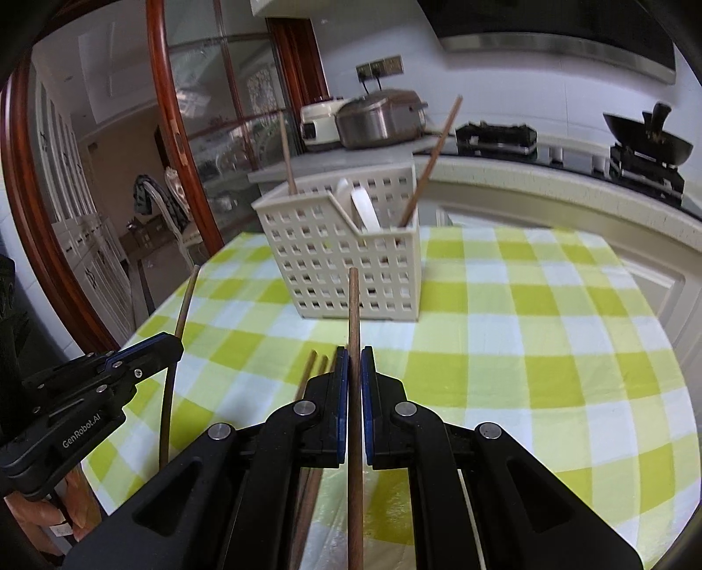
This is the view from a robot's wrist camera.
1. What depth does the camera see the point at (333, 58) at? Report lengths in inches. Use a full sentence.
From the viewpoint of this photo, the point at (333, 58) is 40.1 inches away.
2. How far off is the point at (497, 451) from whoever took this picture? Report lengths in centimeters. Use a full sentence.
The point at (497, 451) is at a depth of 5.7 centimeters.
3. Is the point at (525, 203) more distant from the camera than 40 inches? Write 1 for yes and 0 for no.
0
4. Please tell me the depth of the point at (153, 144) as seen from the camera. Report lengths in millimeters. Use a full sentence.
In this image, the depth of the point at (153, 144) is roughly 3570 millimeters.
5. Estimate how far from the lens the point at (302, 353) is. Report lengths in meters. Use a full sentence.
The z-distance from the camera to the point at (302, 353) is 0.276 meters.
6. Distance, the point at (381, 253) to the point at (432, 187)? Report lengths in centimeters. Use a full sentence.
Between the point at (381, 253) and the point at (432, 187), the distance is 40.1 centimeters.
